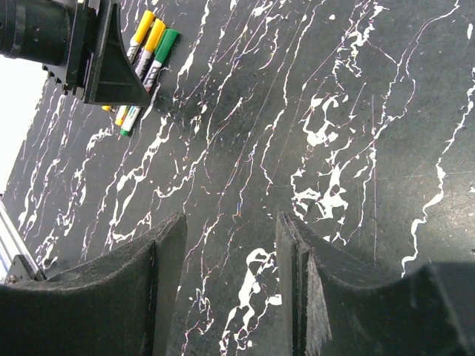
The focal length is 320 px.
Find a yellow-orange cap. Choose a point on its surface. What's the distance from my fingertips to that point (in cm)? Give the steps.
Where the fingertips would meet: pixel (230, 218), depth ≈ 14.9 cm
Yellow-orange cap: pixel (159, 26), depth ≈ 39.1 cm
Ahead = object depth − fingertip depth = 39.1 − 14.9 = 24.2 cm
Right of the fingertips ≈ -10.1 cm
Down from the fingertips ≈ -20.7 cm
Straight-line distance = √(ahead² + right² + down²) = √(24.2² + (-10.1)² + (-20.7)²) = 33.4 cm
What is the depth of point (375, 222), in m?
0.21
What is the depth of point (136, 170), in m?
0.38
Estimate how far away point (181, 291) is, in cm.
30.3
